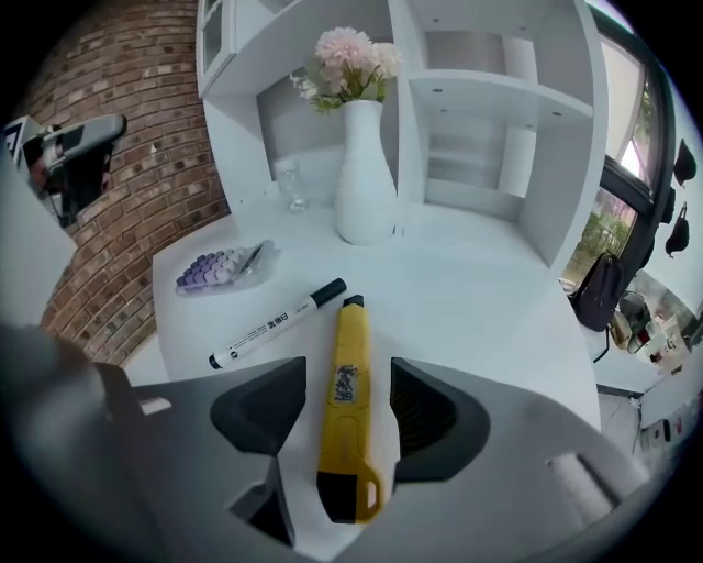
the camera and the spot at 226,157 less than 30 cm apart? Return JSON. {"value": false}
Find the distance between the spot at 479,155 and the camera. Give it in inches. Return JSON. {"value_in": 13.4}
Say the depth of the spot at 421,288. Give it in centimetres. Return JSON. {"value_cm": 17.3}
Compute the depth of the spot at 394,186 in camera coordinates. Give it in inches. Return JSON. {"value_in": 9.4}
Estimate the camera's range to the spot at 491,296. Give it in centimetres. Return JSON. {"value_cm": 15.1}
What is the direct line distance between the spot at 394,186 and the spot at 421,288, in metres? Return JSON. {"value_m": 0.171}
